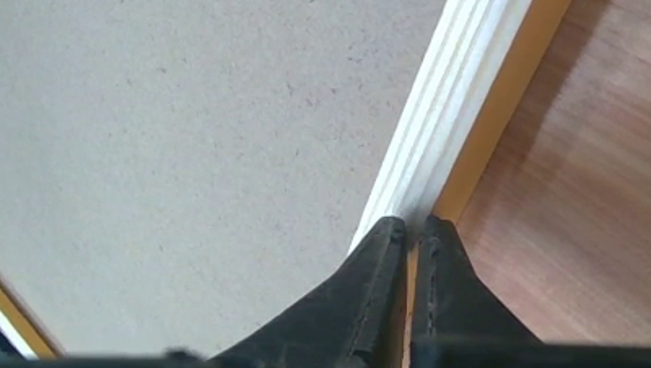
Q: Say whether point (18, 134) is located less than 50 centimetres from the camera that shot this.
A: Yes.
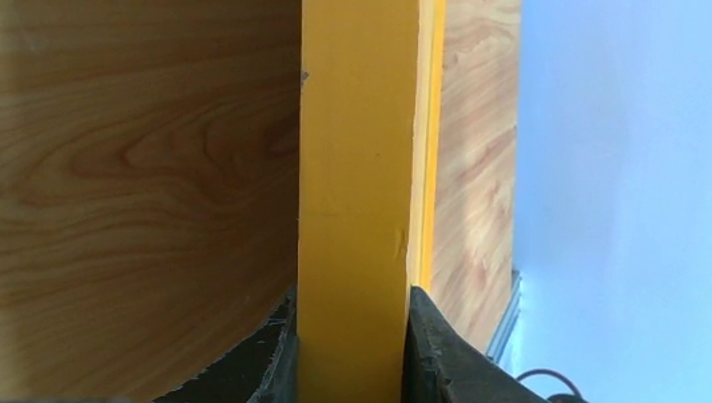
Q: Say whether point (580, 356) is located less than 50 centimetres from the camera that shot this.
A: No.
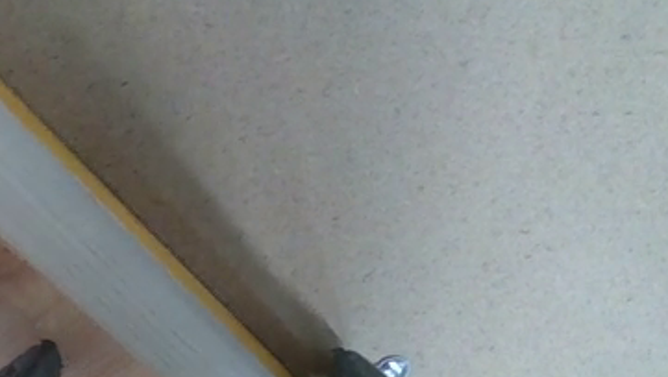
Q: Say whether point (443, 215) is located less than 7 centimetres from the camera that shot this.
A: No.
